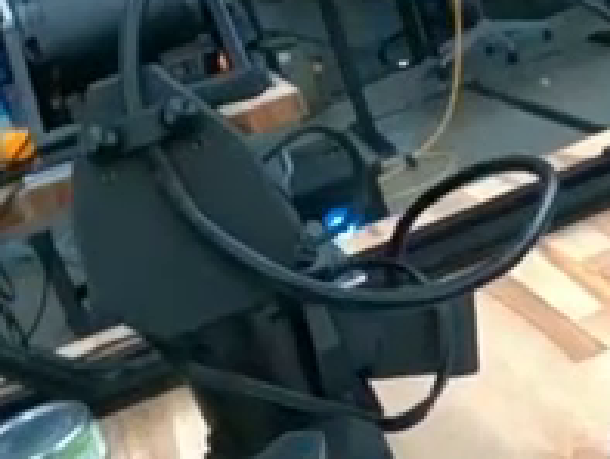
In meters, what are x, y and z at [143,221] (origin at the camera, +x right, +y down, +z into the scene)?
(-0.044, -0.002, 0.288)

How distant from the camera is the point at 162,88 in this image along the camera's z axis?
0.958 ft

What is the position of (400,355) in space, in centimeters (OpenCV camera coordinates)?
(3.7, 4.8, 38.3)

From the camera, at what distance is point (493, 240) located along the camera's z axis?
0.783 meters

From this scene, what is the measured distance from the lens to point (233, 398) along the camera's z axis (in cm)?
35.0

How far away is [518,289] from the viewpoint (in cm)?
70.5

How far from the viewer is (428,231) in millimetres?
826

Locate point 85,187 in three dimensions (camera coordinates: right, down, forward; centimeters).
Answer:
(-5.9, -1.1, 28.5)

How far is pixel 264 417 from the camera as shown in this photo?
34.8 centimetres

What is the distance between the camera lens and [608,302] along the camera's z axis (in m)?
0.640

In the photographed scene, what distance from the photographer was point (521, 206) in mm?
826

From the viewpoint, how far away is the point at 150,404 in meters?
0.745

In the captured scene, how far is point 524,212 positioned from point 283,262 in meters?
0.549

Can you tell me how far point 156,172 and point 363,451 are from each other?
106mm
